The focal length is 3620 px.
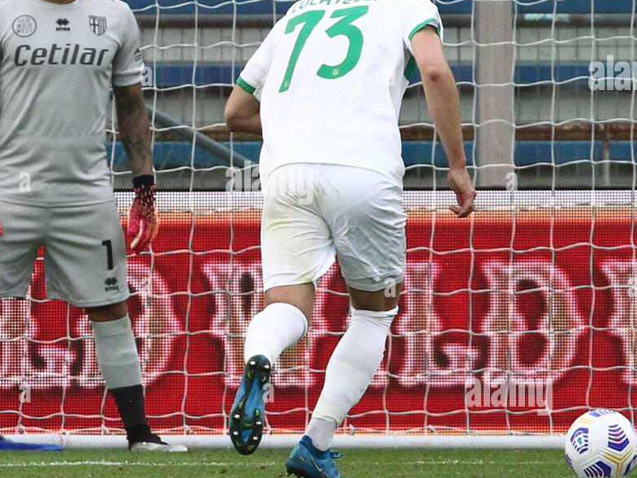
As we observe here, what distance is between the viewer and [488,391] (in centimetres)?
1480

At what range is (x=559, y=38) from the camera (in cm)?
1594

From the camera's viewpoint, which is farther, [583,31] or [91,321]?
[583,31]

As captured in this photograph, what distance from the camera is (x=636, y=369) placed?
1472cm

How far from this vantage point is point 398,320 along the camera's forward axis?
1486cm

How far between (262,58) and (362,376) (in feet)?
3.53

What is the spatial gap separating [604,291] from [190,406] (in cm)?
176

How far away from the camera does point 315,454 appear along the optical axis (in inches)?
392

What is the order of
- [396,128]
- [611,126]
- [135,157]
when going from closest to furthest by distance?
[396,128], [135,157], [611,126]

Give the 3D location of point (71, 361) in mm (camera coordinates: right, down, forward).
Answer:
(-1006, 498, 14694)

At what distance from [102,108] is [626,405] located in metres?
3.09

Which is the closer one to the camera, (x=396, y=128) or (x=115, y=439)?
(x=396, y=128)

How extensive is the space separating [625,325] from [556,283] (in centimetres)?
33

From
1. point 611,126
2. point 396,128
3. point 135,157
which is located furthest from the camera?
point 611,126

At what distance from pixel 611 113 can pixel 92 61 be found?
404cm

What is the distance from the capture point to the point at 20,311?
48.2 ft

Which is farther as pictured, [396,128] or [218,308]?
[218,308]

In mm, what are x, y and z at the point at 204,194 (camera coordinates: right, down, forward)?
(-467, -182, 14768)

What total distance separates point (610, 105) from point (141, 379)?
122 inches

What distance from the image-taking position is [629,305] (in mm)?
14786

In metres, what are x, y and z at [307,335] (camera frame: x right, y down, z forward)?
(-0.04, 0.39, 14.79)

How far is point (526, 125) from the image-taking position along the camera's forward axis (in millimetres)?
15738

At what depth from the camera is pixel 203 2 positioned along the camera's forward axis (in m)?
15.7
